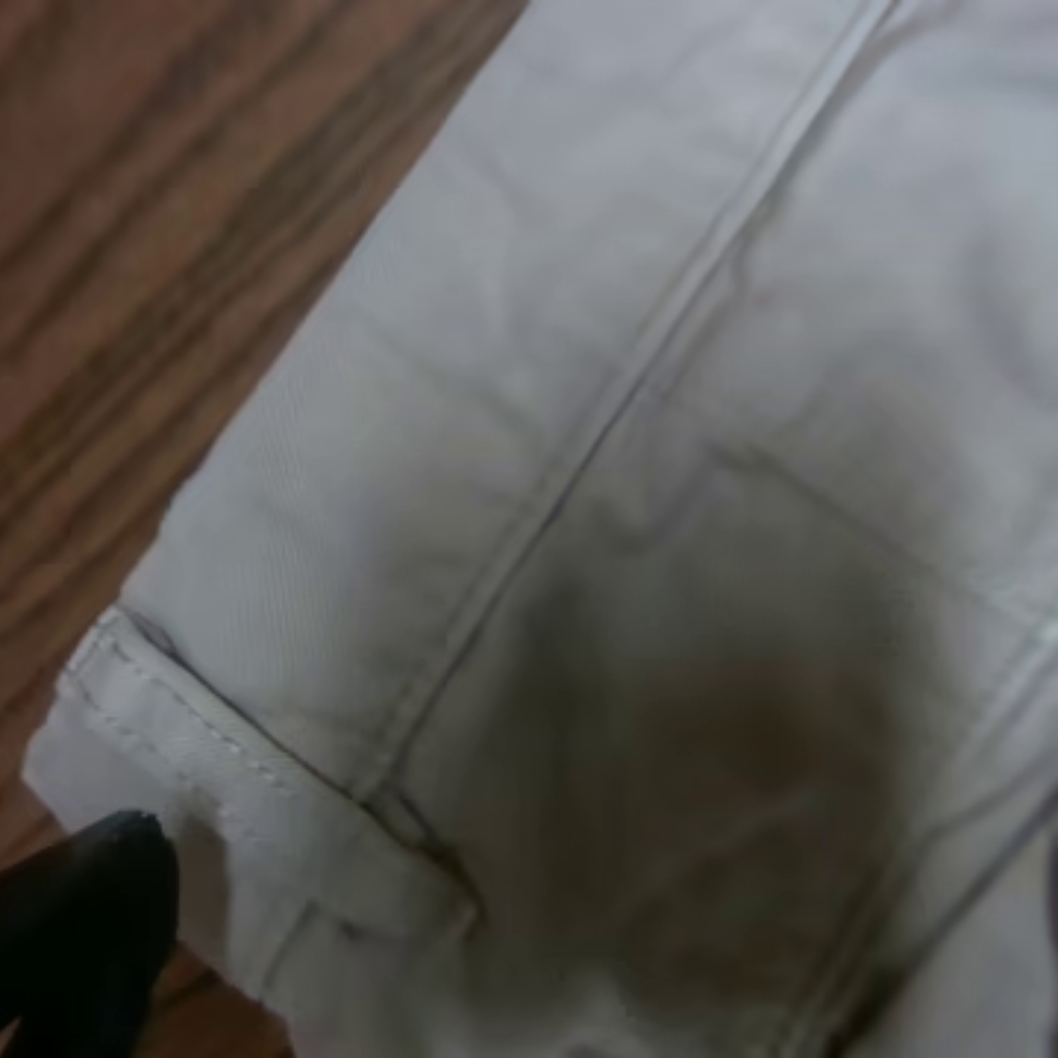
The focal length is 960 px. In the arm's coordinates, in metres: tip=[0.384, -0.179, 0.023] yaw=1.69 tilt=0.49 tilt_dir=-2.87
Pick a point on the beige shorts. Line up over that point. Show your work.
Beige shorts: at (665, 706)
Where the gripper would land: (651, 788)
Gap right in the picture ≈ 0.001 m
Gap up in the picture ≈ 0.011 m
Picture right, in the arm's axes = (cos(yaw), sin(yaw)) = (cos(1.69), sin(1.69)) = (-0.119, 0.993)
Picture up, in the arm's axes = (-sin(yaw), cos(yaw)) = (-0.993, -0.119)
Move = gap right · picture right + gap up · picture up = 0.001 · (-0.119, 0.993) + 0.011 · (-0.993, -0.119) = (-0.011, 0.000) m
Target = tip + move = (0.384, -0.179) + (-0.011, 0.000) = (0.373, -0.179) m
Length of the move = √((-0.011)² + 0.000²) = 0.011 m
Already lined up (within 0.02 m)? 0.011 < 0.02, so yes
